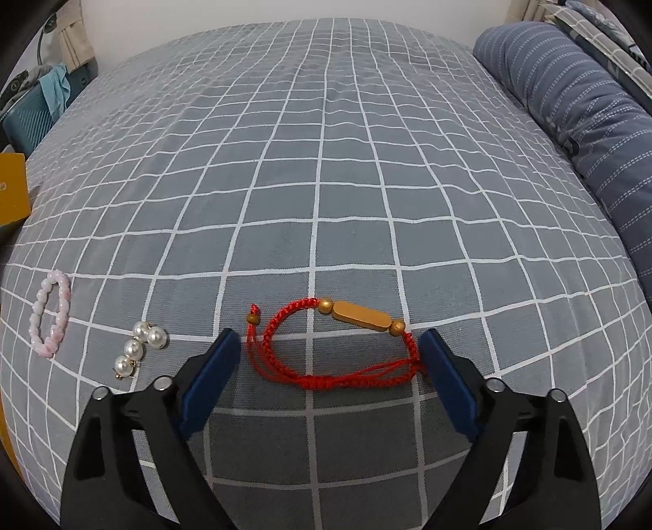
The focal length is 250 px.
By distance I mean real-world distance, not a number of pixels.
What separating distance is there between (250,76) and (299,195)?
1.082 ft

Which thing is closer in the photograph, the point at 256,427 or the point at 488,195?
the point at 256,427

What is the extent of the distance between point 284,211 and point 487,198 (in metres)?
0.17

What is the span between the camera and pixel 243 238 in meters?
0.15

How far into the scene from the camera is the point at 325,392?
101 millimetres

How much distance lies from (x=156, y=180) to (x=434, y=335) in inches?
9.62

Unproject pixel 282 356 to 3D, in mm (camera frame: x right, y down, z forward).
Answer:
(-23, 42, 110)

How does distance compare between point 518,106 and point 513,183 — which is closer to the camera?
point 513,183

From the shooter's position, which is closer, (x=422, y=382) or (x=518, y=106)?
(x=422, y=382)

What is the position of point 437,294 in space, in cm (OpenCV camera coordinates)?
(5.9, 1.6, 13.2)

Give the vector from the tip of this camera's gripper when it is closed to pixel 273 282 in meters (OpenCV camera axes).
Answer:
(-0.032, -0.028, 0.002)

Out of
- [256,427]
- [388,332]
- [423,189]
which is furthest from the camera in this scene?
[423,189]

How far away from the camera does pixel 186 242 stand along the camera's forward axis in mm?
143

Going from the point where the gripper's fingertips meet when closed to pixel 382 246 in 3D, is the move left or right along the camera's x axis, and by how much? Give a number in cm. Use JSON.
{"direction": "right", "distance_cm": 2.9}

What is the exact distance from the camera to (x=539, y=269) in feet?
0.47

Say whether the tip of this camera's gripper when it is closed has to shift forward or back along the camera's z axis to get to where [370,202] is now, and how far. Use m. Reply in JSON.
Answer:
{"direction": "forward", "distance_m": 0.041}

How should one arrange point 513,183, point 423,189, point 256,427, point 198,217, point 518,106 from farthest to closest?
1. point 518,106
2. point 513,183
3. point 423,189
4. point 198,217
5. point 256,427

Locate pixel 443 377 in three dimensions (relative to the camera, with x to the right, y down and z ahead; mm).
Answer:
(42, 42, 81)

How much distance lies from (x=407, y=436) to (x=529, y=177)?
307mm

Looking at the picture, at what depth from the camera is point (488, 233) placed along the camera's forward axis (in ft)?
0.53

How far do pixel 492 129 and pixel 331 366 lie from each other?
393mm

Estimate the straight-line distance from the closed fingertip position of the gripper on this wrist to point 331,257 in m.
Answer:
0.04

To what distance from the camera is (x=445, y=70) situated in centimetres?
42.2

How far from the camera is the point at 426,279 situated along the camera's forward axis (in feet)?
0.45

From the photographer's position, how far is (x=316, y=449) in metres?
0.09

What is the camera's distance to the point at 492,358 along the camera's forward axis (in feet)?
0.36

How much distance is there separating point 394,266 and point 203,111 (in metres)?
0.31
